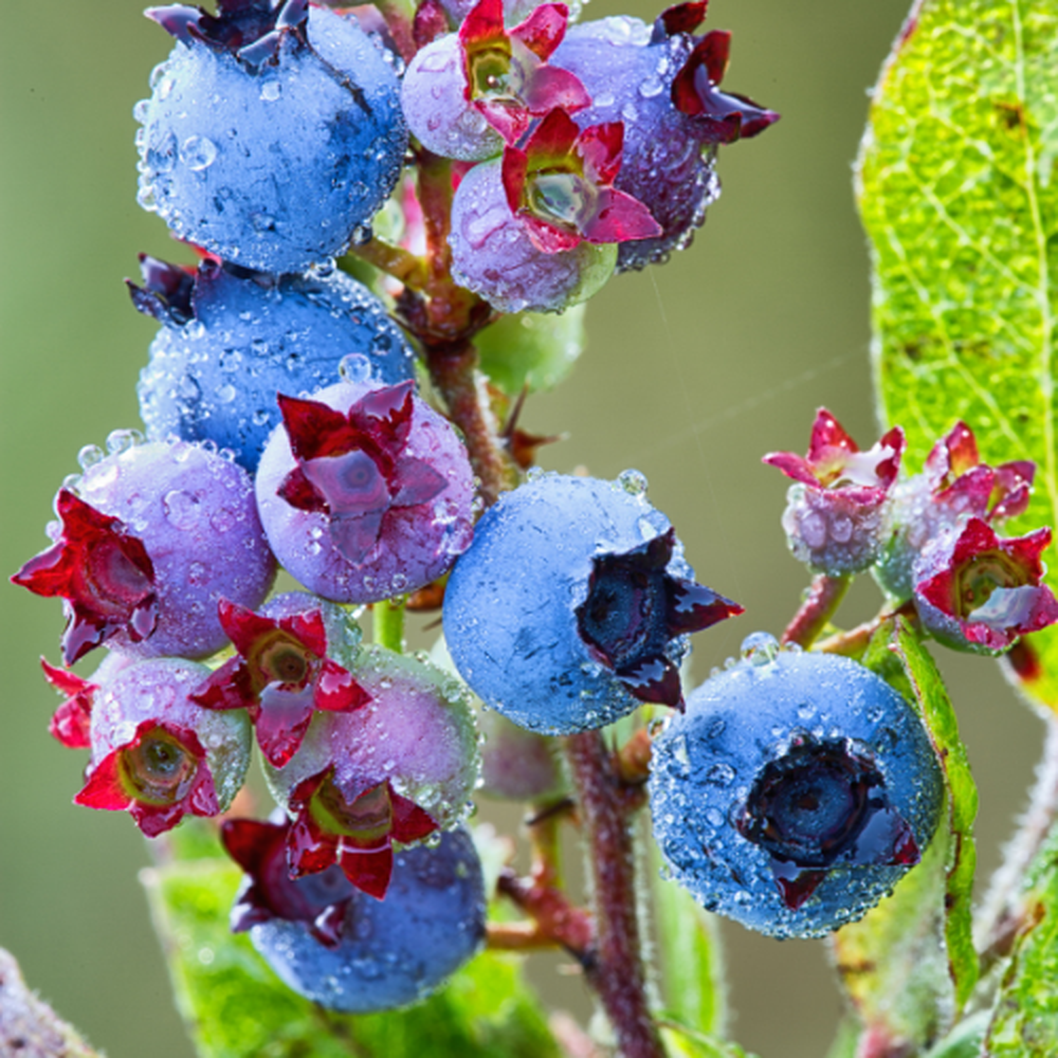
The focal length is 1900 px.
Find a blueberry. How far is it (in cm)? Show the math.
Position in the image: (794, 792)
Endpoints: (665, 855), (923, 728)
Size in pixels = √((923 - 665)² + (855 - 728)²) = 288 px
Real size ≈ 1.0 cm
Depth = focal length · real size / size in pixels = 1900 · 1.0 / 288 = 6.6 cm
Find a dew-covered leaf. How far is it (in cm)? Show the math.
Position in the image: (957, 805)
Endpoints: (902, 618), (961, 1008)
Size in pixels = √((961 - 902)² + (1008 - 618)²) = 394 px
Real size ≈ 1.4 cm
Depth = focal length · real size / size in pixels = 1900 · 1.4 / 394 = 6.8 cm
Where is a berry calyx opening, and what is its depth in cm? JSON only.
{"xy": [356, 466], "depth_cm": 6.2}
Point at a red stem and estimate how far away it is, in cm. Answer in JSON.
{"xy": [815, 610], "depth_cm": 7.4}
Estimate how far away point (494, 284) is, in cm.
6.7
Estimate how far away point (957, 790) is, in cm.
6.7
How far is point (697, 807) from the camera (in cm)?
6.7
